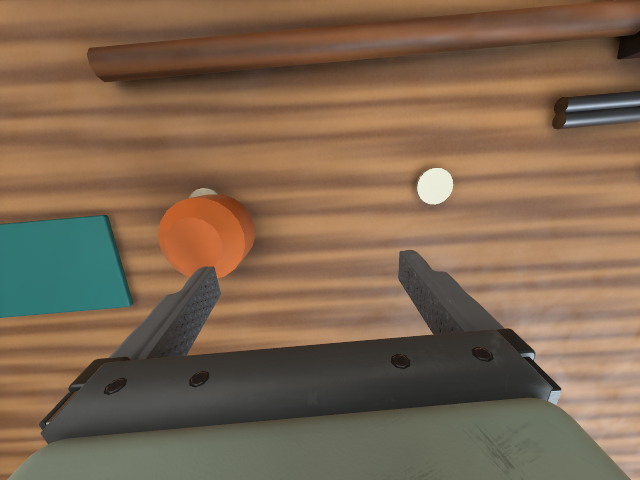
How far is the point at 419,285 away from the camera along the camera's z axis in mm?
131

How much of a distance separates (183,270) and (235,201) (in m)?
0.063

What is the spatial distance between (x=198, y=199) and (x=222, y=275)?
0.181 ft

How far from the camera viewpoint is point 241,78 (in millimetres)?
189

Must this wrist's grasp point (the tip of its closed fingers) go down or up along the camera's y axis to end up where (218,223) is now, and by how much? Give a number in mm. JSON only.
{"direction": "up", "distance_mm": 31}

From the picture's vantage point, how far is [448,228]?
8.65 inches

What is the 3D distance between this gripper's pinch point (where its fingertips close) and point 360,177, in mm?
92

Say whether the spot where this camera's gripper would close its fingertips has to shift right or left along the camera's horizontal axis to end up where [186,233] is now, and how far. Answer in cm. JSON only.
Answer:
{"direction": "left", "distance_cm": 7.9}

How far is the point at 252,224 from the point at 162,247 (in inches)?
2.52

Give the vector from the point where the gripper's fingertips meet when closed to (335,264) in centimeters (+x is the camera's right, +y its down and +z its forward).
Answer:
(2.0, 0.1, 6.3)

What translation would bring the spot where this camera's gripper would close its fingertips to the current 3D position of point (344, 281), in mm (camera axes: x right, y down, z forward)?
(28, 16, 67)

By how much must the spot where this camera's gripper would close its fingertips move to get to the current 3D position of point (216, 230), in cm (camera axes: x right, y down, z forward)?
(-6.0, -2.6, 0.8)

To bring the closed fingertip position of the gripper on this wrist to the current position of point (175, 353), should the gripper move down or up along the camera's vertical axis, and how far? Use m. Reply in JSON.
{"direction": "down", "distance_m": 0.027}

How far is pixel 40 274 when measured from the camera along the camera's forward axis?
21.7 cm

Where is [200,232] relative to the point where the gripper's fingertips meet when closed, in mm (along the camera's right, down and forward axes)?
(-70, -25, 8)

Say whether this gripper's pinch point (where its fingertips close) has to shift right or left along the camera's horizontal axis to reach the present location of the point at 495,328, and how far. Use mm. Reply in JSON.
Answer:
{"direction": "right", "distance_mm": 68}

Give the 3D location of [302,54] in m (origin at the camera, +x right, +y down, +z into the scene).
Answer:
(-0.011, -0.120, 0.172)

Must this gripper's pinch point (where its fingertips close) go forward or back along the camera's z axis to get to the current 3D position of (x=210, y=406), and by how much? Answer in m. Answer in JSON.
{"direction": "back", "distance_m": 0.104}

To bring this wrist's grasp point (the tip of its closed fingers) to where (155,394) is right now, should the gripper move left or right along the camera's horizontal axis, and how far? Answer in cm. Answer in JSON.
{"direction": "left", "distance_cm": 3.2}

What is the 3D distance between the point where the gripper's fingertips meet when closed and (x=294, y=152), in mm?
97
